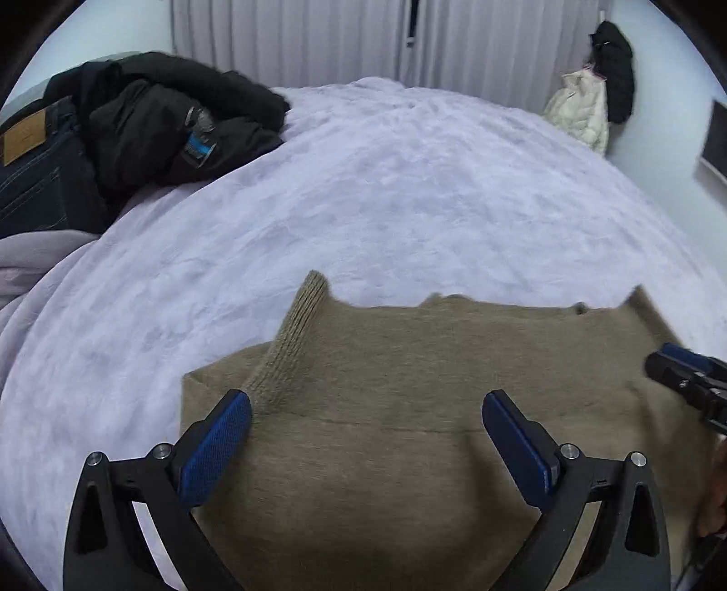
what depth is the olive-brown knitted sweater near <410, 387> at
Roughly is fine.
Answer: 6 inches.
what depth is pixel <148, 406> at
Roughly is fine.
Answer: 5 inches.
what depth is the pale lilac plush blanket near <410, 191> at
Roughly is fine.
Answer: 11 inches.
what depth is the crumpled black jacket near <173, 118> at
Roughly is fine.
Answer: 9 inches.
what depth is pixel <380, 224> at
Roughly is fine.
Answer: 9 inches.
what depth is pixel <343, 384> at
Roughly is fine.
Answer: 6 inches.
